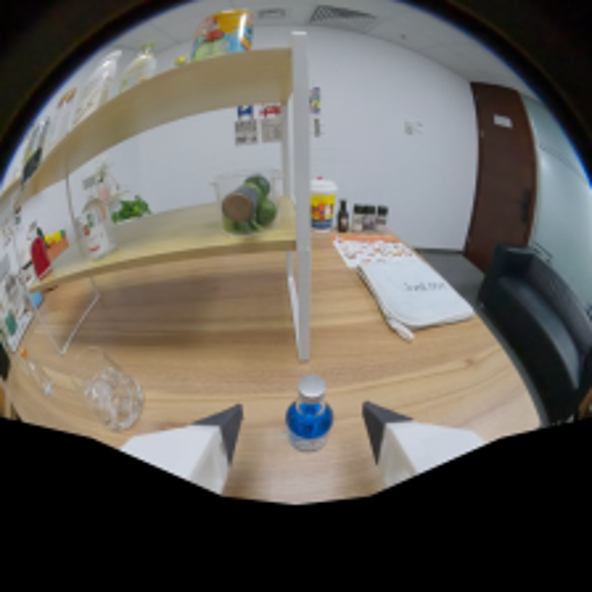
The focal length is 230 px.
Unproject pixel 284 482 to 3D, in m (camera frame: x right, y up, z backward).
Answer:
(-0.011, -0.170, -0.160)

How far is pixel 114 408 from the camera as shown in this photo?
0.170m

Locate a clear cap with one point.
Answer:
[313, 389]

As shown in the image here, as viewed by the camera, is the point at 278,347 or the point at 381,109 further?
the point at 381,109

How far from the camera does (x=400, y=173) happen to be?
5.914ft

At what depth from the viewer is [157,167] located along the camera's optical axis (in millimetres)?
1536

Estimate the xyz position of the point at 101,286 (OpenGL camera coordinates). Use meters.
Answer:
(-0.521, 0.029, -0.451)

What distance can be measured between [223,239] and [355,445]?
23.4 centimetres

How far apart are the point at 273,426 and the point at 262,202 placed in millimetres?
216

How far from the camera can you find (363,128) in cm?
153.9

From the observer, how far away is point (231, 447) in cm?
10.2

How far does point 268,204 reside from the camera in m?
0.187

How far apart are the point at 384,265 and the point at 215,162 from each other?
71.53 inches

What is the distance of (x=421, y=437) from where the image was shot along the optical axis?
0.234ft

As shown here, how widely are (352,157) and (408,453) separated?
2132 millimetres

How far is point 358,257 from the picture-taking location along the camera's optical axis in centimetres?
52.1

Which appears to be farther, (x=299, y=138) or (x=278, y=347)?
(x=278, y=347)

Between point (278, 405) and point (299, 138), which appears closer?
point (299, 138)
